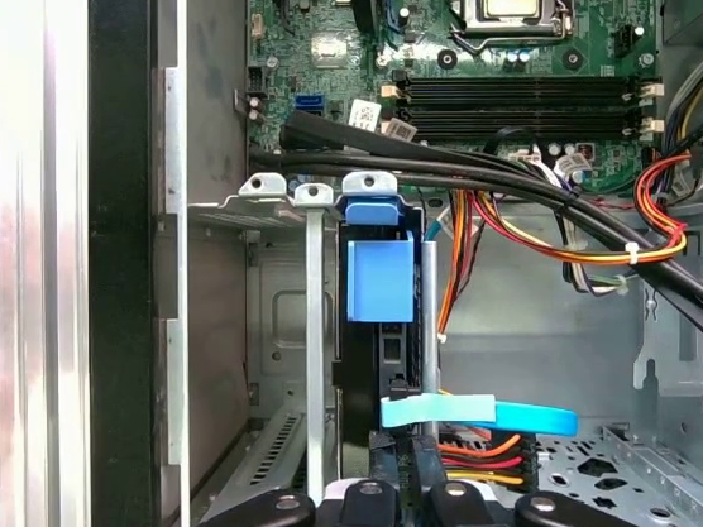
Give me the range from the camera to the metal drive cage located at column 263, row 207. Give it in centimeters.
18.4

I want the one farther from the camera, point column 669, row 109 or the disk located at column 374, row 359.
point column 669, row 109

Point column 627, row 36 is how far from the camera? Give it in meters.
0.279

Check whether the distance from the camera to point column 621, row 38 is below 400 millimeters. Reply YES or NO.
YES

